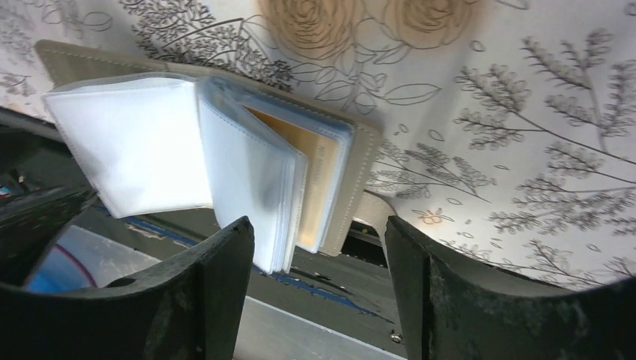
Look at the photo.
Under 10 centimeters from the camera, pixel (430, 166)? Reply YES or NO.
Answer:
NO
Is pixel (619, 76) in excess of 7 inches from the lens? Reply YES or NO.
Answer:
NO
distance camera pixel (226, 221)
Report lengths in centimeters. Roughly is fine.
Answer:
About 19 centimeters.
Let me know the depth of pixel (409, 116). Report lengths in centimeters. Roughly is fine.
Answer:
About 13 centimeters from the camera.
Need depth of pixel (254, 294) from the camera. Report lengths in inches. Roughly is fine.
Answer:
Approximately 12 inches.
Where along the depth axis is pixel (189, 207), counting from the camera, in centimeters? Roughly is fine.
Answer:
21 centimeters.
